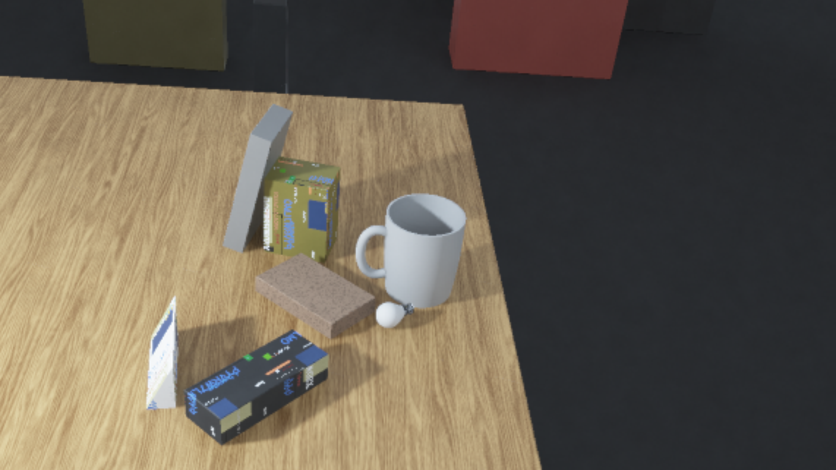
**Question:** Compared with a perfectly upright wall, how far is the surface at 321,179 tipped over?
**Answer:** 90 degrees

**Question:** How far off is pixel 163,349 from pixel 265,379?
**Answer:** 10.3 centimeters

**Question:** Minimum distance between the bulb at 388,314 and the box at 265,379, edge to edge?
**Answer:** 8.9 centimeters

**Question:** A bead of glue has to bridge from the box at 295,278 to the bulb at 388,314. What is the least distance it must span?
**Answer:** 1.0 centimeters

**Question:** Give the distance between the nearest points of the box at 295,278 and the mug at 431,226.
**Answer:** 1.6 centimeters

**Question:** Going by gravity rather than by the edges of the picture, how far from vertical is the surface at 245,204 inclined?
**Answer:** 1 degree

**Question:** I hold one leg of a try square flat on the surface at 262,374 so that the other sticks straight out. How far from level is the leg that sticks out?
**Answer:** 90 degrees

